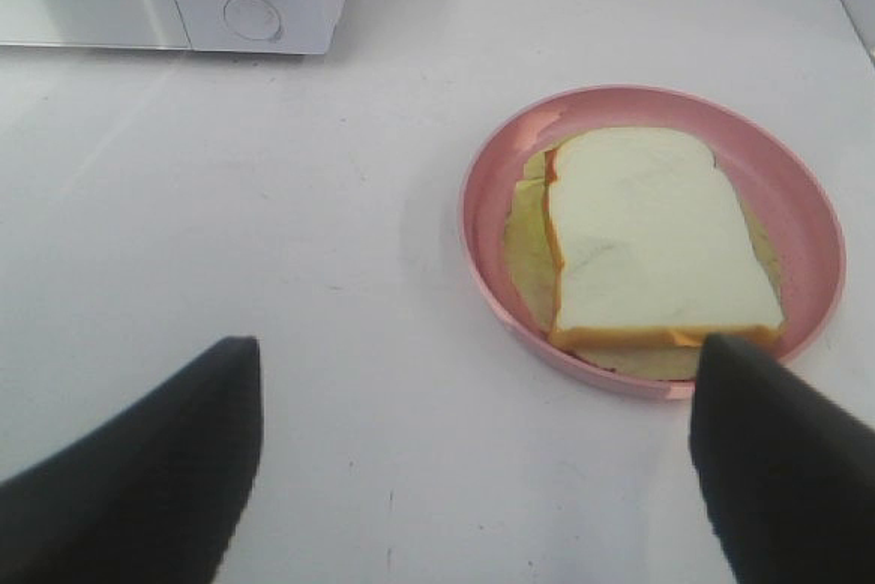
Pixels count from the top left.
How far past the fingertips, in the pointing direction, is the round pink plate @ (496, 185) (metres)? Answer in JSON.
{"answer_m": 0.323}

How far are the fingers' ends from the sandwich @ (653, 239) (metres)? Answer in JSON.
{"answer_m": 0.275}

Is the target, the round pink plate @ (496, 185), left or right of where the fingers are? Answer in JSON.
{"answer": "right"}

